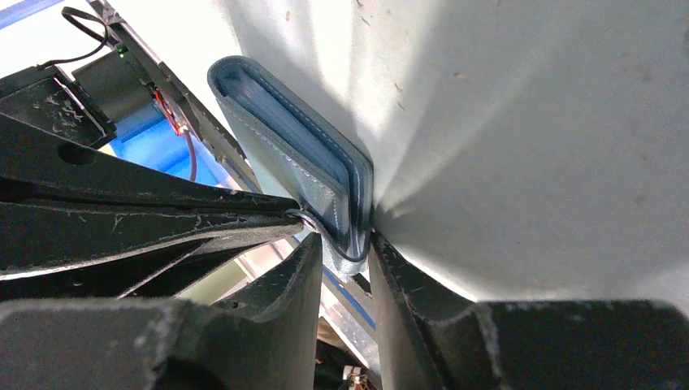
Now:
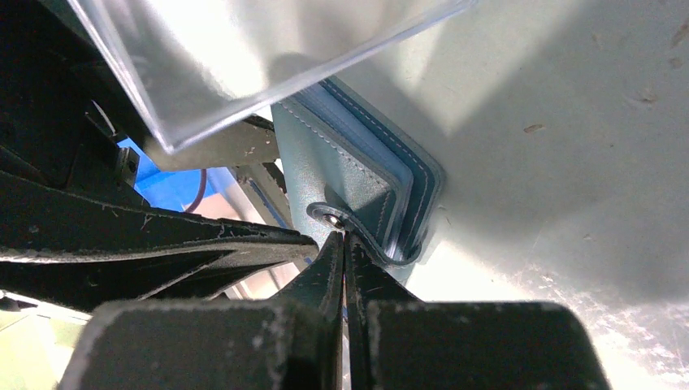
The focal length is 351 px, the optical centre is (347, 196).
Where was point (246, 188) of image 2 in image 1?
[224, 166]
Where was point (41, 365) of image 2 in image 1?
hidden
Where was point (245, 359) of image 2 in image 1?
on the gripper
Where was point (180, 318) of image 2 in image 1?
on the gripper
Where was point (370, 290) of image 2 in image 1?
on the gripper
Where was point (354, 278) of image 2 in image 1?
on the gripper
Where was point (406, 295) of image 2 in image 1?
on the gripper
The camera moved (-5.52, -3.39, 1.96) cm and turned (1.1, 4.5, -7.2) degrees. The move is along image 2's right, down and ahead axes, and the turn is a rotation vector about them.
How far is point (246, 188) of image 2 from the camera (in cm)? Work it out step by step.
Match in image 1: (224, 166)
Lens distortion: small
With the camera's turn undone = (224, 166) rotated by (-1.1, -4.5, 7.2) degrees = (197, 155)
Disparity in x = 197 - 246 = -49 px
Pixels from centre = 197 - 347 = -150 px
Depth = (focal length × move right - pixels from centre × move ahead) / disparity = (351 × (-5.52) - (-150) × 1.96) / (-49) = (-1937.52 - (-294)) / (-49) = -1643.52 / (-49) = 33.5 cm
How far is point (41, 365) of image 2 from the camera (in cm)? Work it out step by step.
Match in image 1: hidden, so can't triangulate
Depth ≈ 122.0 cm
